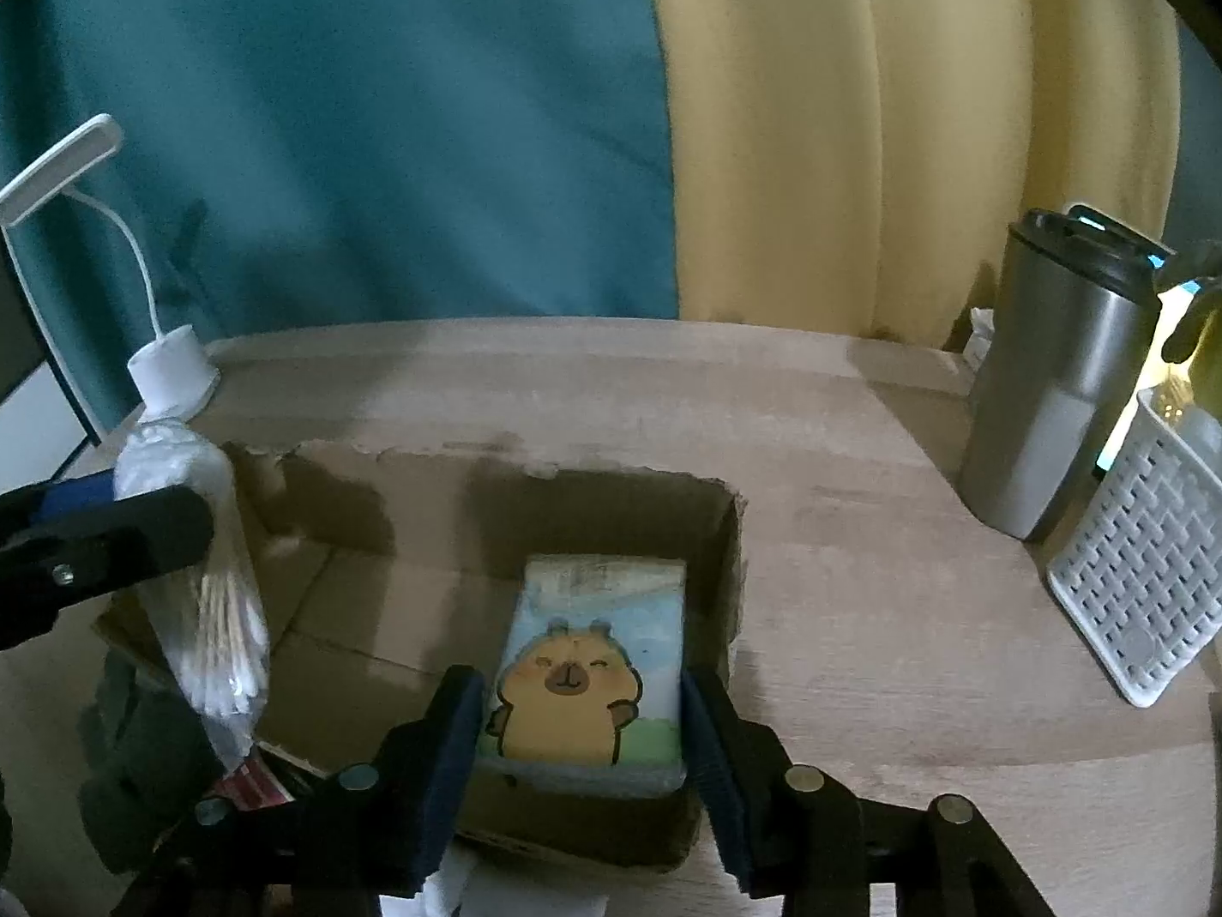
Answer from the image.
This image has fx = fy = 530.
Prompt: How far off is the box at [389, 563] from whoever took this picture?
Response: 25.4 centimetres.

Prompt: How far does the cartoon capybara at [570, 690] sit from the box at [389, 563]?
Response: 16.9 centimetres.

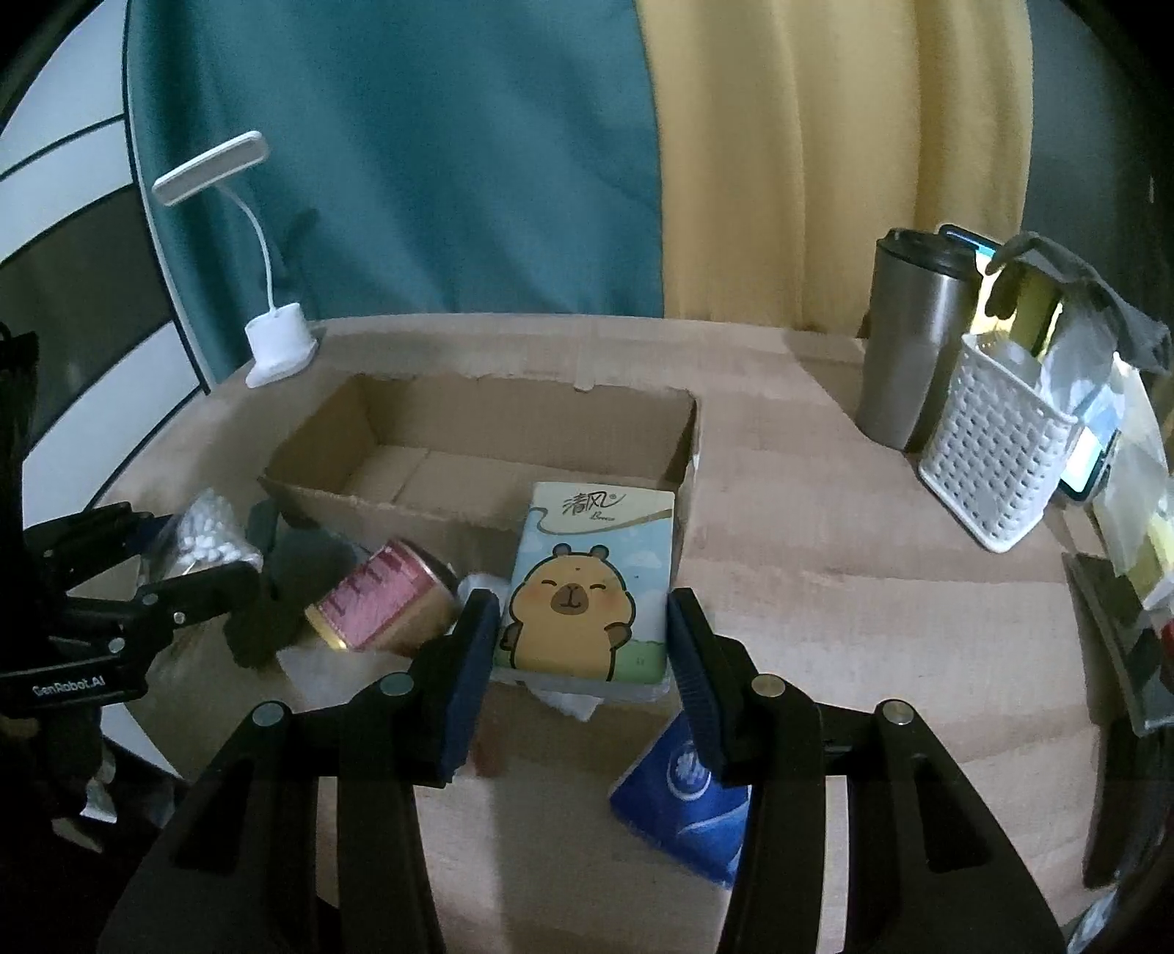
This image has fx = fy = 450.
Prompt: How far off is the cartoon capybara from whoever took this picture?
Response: 11.4 centimetres.

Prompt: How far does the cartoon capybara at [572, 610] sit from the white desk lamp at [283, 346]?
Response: 58.5 centimetres.

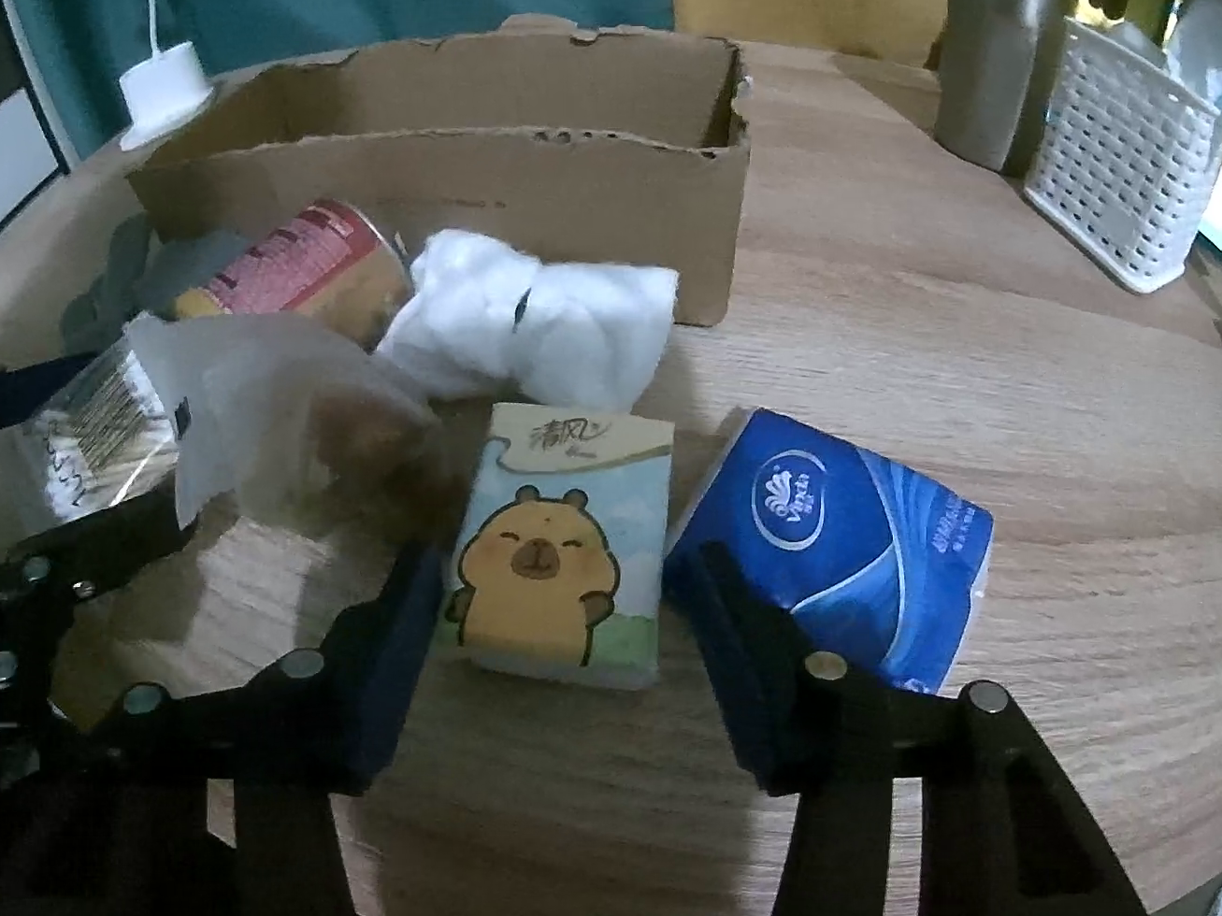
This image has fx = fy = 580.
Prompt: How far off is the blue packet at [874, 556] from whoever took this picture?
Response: 11.5 centimetres.

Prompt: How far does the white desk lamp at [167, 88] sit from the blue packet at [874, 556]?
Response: 65.5 centimetres.

